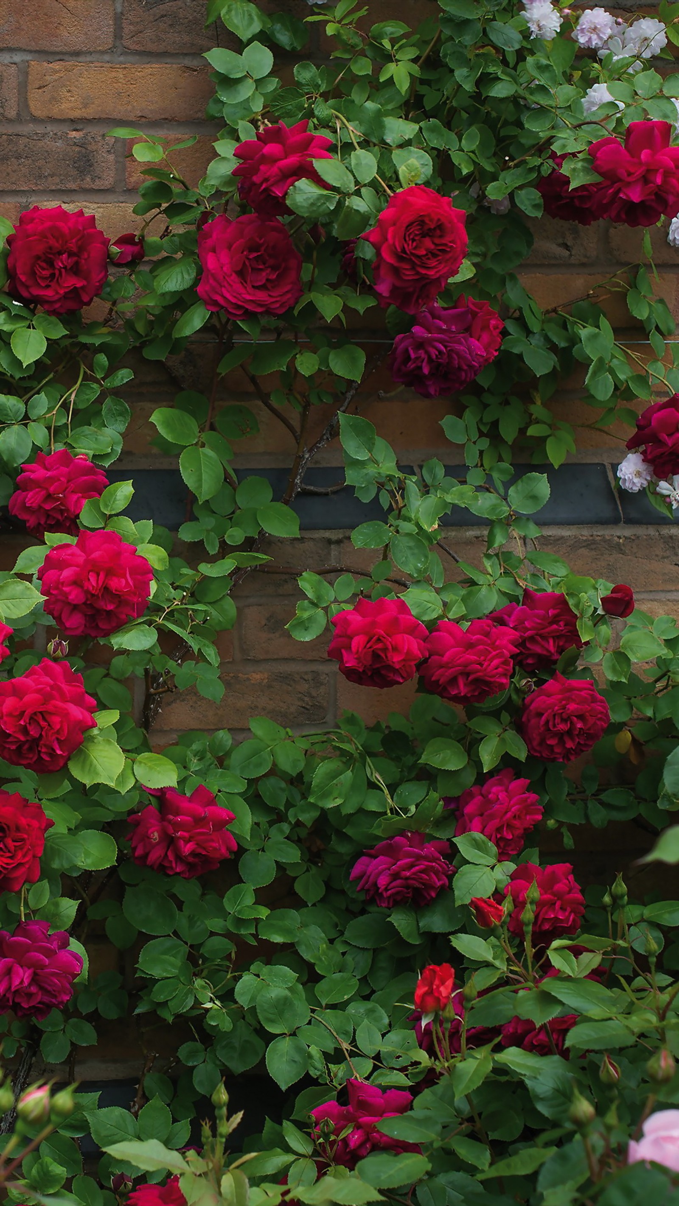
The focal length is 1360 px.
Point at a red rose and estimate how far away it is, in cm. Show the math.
Pixel: (416, 247)
Edge pixels: (400, 309), (430, 188)
Size in pixels = √((430 − 400)² + (309 − 188)²) = 125 px
Real size ≈ 11.8 cm
Distance = focal length × real size / size in pixels = 1360 × 11.8 / 125 = 128.4 cm
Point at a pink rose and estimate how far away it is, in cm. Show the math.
Pixel: (377, 643)
Edge pixels: (331, 642), (425, 644)
Size in pixels = √((425 − 331)² + (644 − 642)²) = 94 px
Real size ≈ 9.0 cm
Distance = focal length × real size / size in pixels = 1360 × 9.0 / 94 = 130.2 cm
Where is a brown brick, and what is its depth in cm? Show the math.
Pixel: (117, 89)
Edge pixels: (28, 89), (209, 92)
Size in pixels = √((209 − 28)² + (92 − 89)²) = 181 px
Real size ≈ 20.2 cm
Distance = focal length × real size / size in pixels = 1360 × 20.2 / 181 = 151.8 cm
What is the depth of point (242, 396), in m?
1.56
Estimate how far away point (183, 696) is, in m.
1.56
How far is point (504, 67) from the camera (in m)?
1.47
